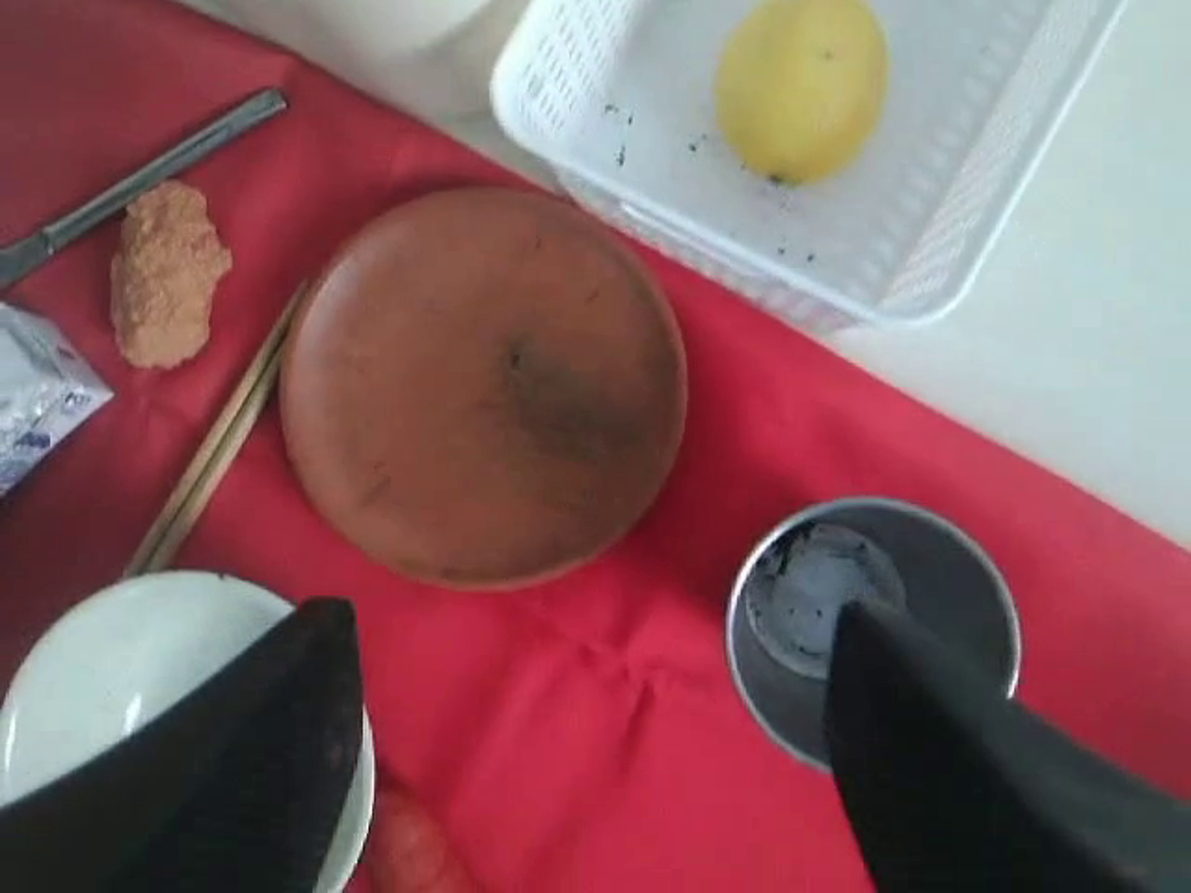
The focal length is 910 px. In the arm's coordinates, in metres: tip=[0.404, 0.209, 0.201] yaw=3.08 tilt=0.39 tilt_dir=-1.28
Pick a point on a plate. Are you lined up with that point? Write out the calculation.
Plate: at (484, 382)
Going straight down, the gripper lands at: (666, 509)
Offset right in the image ~ -0.069 m
Offset up in the image ~ 0.045 m
Image right, in the arm's axes = (cos(yaw), sin(yaw)) = (cos(3.08), sin(3.08)) = (-0.998, 0.062)
Image up, in the arm's axes = (-sin(yaw), cos(yaw)) = (-0.062, -0.998)
Move = offset right * image right + offset up * image up = -0.069 * (-0.998, 0.062) + 0.045 * (-0.062, -0.998) = (0.066, -0.049) m
Goal = tip + move = (0.404, 0.209) + (0.066, -0.049) = (0.470, 0.160) m
Length of the move = sqrt(0.066**2 + (-0.049)**2) = 0.082 m
Lined up (within 0.02 m)? 0.082 >= 0.02, so no
